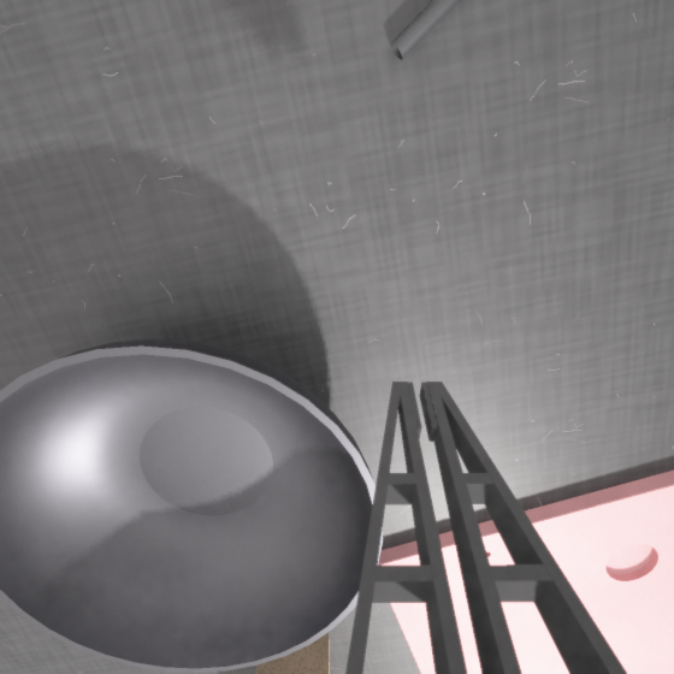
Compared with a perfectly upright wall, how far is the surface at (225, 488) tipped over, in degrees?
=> 90
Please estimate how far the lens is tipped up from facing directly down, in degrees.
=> 21
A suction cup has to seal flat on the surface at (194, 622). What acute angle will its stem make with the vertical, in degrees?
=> 66
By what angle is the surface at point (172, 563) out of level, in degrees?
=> 40
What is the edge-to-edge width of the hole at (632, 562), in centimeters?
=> 3
